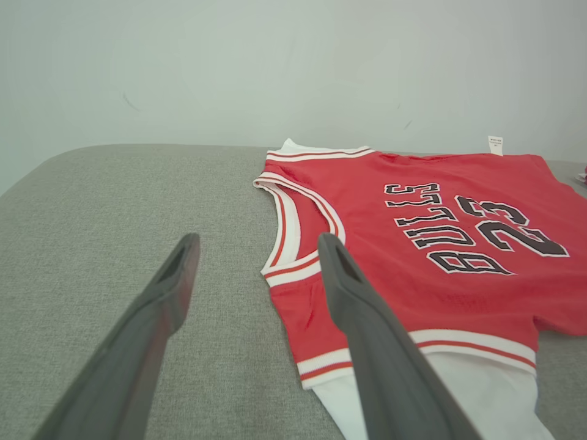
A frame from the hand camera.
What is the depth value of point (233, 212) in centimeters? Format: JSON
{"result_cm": 28.9}
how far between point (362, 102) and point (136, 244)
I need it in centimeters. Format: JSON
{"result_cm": 51.8}
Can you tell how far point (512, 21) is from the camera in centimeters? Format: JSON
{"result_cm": 56.3}
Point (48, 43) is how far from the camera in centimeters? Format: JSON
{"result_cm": 44.8}
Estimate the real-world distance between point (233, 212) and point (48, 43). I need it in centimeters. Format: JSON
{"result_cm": 49.7}
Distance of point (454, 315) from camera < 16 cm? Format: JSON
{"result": false}
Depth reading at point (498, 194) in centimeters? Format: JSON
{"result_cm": 37.4}
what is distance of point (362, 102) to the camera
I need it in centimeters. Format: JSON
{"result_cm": 60.5}
